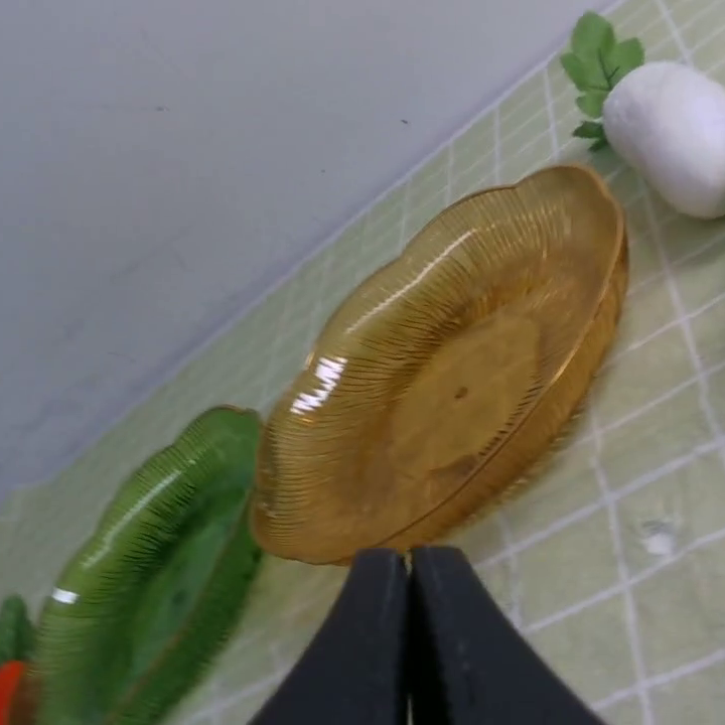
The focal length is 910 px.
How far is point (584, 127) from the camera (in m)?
0.539
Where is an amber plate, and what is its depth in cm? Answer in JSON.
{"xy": [426, 406], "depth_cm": 51.4}
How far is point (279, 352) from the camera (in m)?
0.788
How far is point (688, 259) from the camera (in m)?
0.425
